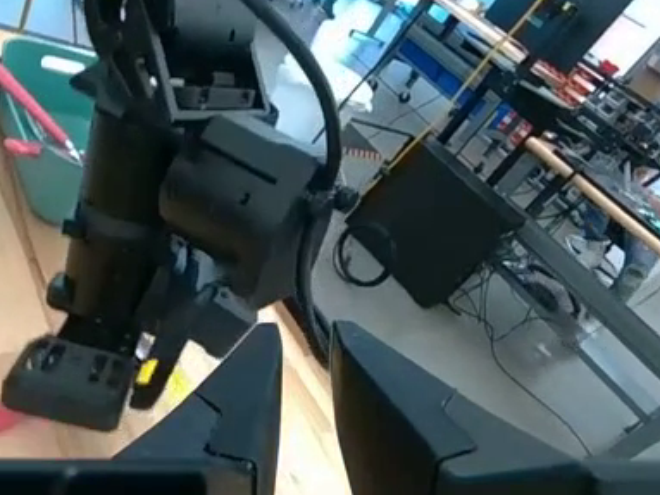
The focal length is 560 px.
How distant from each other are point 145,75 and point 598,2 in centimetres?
291.4

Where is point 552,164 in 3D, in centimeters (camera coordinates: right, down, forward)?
(98.2, -37.2, 264.3)

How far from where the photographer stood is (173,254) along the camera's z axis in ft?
0.967

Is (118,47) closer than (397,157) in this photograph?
Yes

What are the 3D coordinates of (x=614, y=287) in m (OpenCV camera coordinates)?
(1.327, 0.187, 2.822)

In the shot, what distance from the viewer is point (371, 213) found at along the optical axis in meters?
2.672

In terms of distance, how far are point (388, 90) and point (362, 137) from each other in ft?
3.379

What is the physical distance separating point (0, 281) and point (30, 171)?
0.105 meters

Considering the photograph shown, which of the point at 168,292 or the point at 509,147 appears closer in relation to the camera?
the point at 168,292

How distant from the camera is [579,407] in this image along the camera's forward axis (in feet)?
9.501

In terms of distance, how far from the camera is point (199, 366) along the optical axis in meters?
0.452

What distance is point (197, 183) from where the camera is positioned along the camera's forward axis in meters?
0.243

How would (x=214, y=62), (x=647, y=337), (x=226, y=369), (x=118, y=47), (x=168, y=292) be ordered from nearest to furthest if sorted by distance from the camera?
(x=226, y=369) < (x=118, y=47) < (x=214, y=62) < (x=168, y=292) < (x=647, y=337)

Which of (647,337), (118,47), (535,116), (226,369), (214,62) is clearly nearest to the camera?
(226,369)

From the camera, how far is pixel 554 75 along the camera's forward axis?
2935 millimetres

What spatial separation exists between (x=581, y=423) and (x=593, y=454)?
0.576ft

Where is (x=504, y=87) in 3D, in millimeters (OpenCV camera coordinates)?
(870, -817, 2966)

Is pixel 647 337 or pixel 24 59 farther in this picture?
pixel 647 337

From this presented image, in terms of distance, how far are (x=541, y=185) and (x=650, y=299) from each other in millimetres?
715

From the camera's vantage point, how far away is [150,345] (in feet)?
0.974

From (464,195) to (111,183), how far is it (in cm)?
236.1

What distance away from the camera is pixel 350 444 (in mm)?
90

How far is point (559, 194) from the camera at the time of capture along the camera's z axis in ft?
9.602
